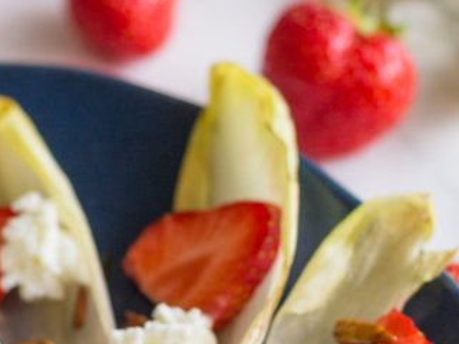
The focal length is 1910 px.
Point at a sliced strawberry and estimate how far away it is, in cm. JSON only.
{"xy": [207, 257], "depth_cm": 43.6}
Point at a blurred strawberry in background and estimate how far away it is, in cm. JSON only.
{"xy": [339, 75], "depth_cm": 49.7}
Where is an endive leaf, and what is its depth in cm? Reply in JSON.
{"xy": [245, 172], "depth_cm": 44.7}
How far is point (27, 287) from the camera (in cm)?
44.0
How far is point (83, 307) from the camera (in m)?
0.442
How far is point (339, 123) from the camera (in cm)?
50.3
